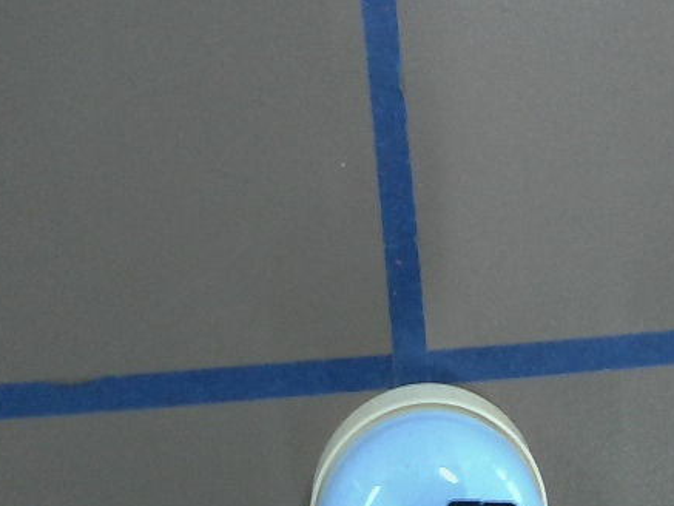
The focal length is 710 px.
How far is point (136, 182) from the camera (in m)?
0.205
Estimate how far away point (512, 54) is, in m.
0.211
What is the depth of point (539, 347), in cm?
20.9
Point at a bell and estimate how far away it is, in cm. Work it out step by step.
Location: (414, 462)
Endpoints: (321, 455), (531, 455)
Size in pixels = 531 − 321 = 210 px
Physical size ≈ 5.6 cm
Distance from the camera = focal length × physical size ÷ size in pixels = 710 × 5.6 ÷ 210 = 18.9 cm
